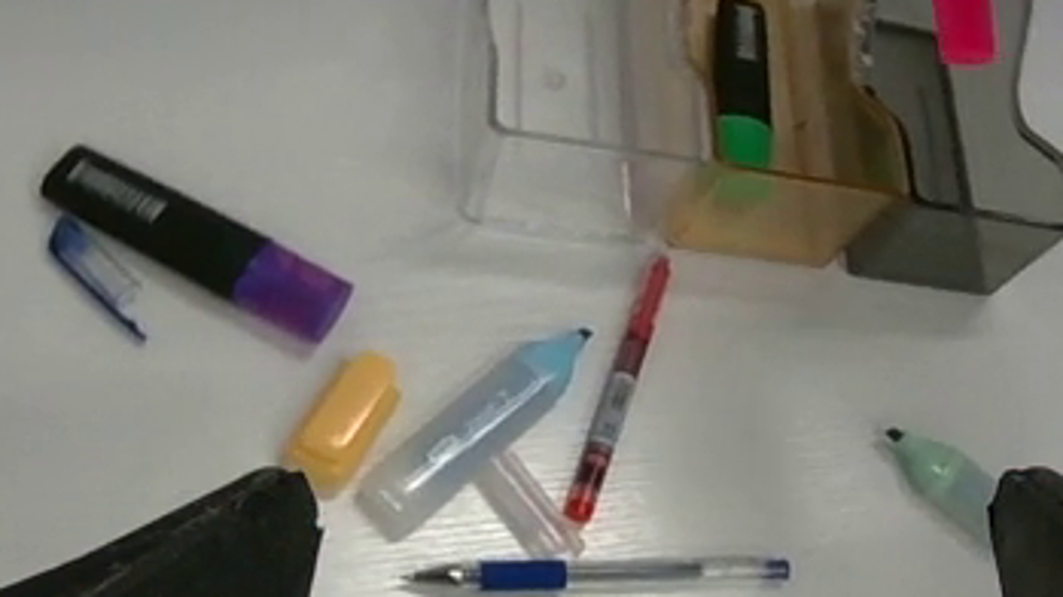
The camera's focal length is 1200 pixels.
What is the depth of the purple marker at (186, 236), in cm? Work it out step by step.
True span ≈ 10.6 cm
Edge pixels: (55, 164), (335, 317)
Span in the image = √((335 − 55)² + (317 − 164)²) = 319 px
Depth = focal length × true span ÷ span in the image = 1200 × 10.6 ÷ 319 = 39.9 cm
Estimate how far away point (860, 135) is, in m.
0.49
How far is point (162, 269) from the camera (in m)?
0.40
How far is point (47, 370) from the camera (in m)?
0.38
